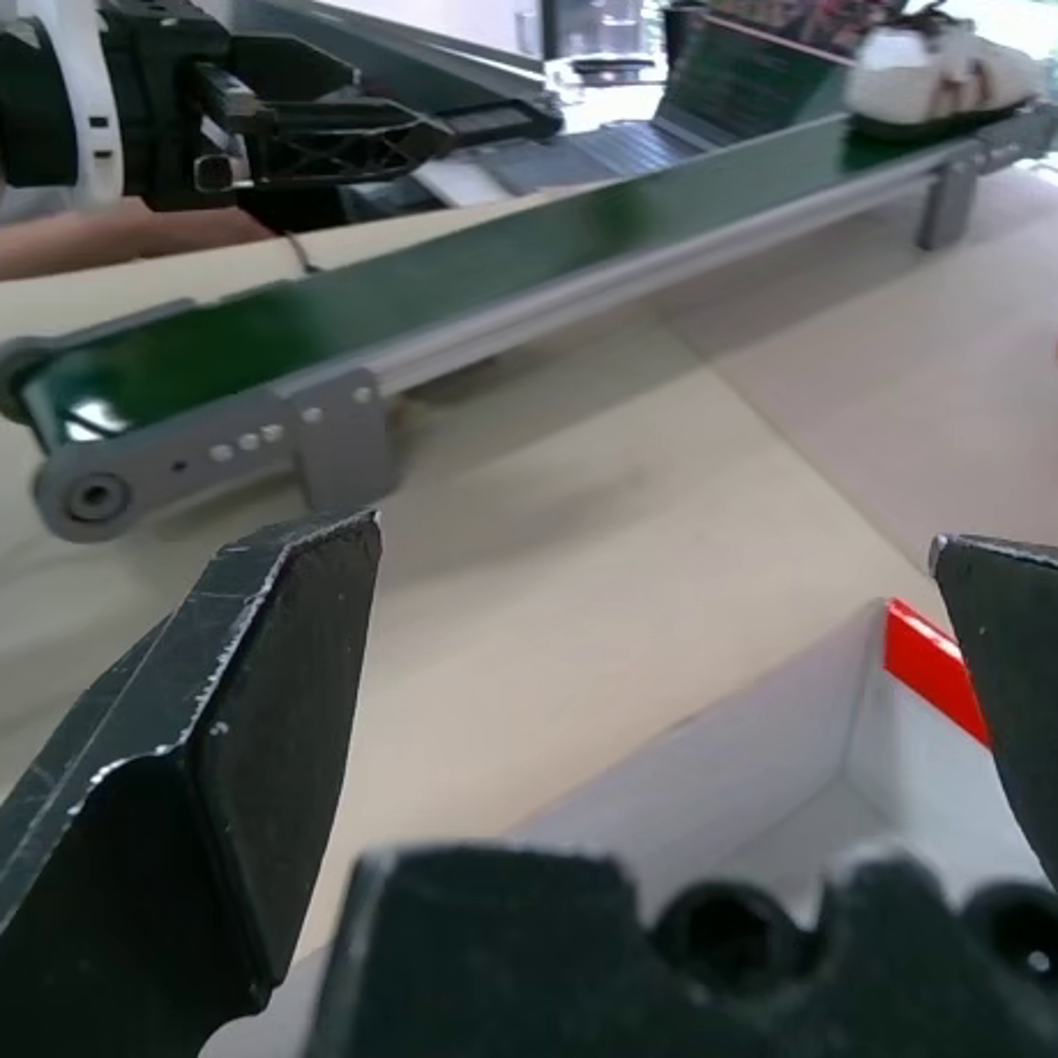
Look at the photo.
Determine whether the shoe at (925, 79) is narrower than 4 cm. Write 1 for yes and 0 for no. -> 0
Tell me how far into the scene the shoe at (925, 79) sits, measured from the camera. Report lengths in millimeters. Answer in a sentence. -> Seen from the camera, the shoe at (925, 79) lies at a depth of 558 mm.
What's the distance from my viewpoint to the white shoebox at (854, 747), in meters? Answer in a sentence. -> The z-distance from the camera to the white shoebox at (854, 747) is 0.292 m.
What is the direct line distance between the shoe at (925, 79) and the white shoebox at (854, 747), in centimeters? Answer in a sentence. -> Measured point to point, the shoe at (925, 79) and the white shoebox at (854, 747) are 44.7 cm apart.
